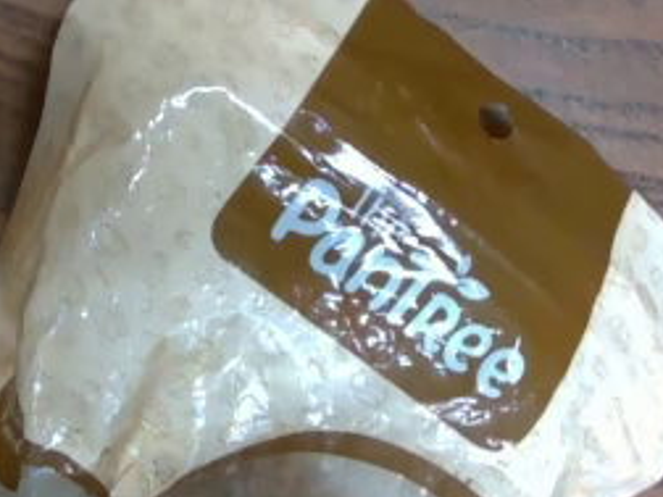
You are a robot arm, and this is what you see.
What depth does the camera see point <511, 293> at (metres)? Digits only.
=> 0.160
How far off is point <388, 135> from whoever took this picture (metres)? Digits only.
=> 0.155
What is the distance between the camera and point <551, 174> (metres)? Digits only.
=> 0.170
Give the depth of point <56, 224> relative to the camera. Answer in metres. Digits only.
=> 0.139
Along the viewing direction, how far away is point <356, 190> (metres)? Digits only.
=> 0.152
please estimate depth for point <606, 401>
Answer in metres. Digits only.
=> 0.174
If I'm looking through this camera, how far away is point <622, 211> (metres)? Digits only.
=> 0.179
